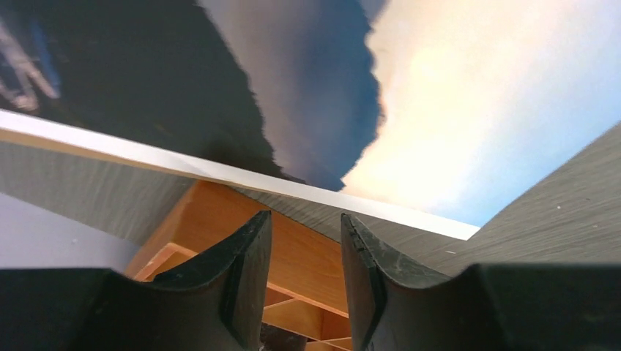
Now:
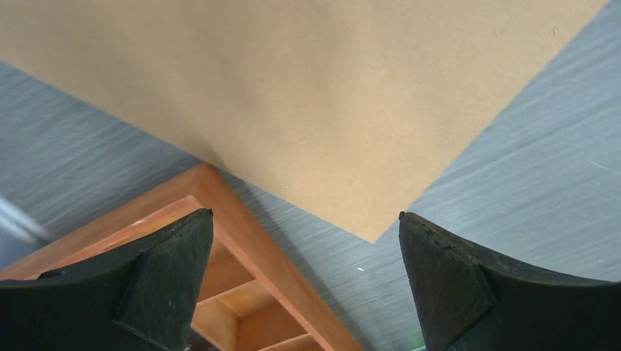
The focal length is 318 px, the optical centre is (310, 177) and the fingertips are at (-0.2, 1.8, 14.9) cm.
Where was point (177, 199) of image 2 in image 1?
[164, 245]
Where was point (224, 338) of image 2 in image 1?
[309, 325]
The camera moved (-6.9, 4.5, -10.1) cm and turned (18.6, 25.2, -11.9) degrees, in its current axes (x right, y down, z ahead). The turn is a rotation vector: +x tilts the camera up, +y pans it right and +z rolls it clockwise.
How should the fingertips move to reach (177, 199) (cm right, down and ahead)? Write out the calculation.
In image 1: (164, 245)
Lens distortion: small
Corrected for the turn = (164, 245) rotated by (-18.6, -25.2, 11.9) degrees = (-154, 355)
Disparity in x = -154 - 177 = -331 px
Pixels from centre = -154 - 310 = -464 px
Depth = (focal length * move right - pixels from centre * move ahead) / disparity = (318 * (-6.9) - (-464) * (-10.1)) / (-331) = (-2194.2 - 4686.4) / (-331) = -6880.6 / (-331) = 20.8 cm
Right of the camera = (x - centre x) * depth / focal length = (177 - 310) * 20.8 / 318 = -8.7 cm
Down from the camera = (y - centre y) * depth / focal length = (199 - 177) * 20.8 / 318 = 1.4 cm
From the fingertips = (right, down, depth) - fingertips = (-8.7, 1.4, 20.8) - (-0.2, 1.8, 14.9) = (-8.5, -0.4, 5.9) cm
Would closing now pinch that exact spot? no
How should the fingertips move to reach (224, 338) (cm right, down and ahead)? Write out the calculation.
In image 1: (309, 325)
Lens distortion: small
Corrected for the turn = (309, 325) rotated by (-18.6, -25.2, 11.9) degrees = (75, 496)
Disparity in y = 496 - 338 = 158 px
Pixels from centre = 496 - 177 = 319 px
Depth = (focal length * move down - pixels from centre * move ahead) / disparity = (318 * 4.5 - 319 * (-10.1)) / 158 = (1431 - (-3221.9)) / 158 = 4652.9 / 158 = 29.4 cm
Right of the camera = (x - centre x) * depth / focal length = (224 - 310) * 29.4 / 318 = -8.0 cm
Down from the camera = (y - centre y) * depth / focal length = (338 - 177) * 29.4 / 318 = 14.9 cm
From the fingertips = (right, down, depth) - fingertips = (-8.0, 14.9, 29.4) - (-0.2, 1.8, 14.9) = (-7.8, 13.1, 14.5) cm
Would closing now pinch that exact spot? no
